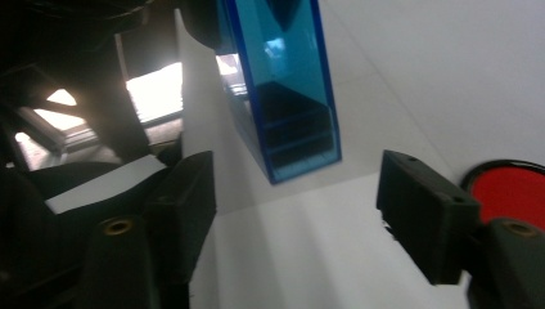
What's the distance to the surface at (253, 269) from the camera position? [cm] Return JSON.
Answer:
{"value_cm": 18.5}
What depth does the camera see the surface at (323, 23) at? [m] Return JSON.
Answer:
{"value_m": 0.330}
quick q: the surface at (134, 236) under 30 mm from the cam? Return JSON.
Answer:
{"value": false}
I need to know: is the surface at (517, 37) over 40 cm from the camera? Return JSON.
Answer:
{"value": false}
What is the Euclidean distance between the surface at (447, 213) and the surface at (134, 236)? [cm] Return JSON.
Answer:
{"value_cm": 7.4}
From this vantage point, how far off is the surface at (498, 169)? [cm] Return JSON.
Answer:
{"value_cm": 18.1}
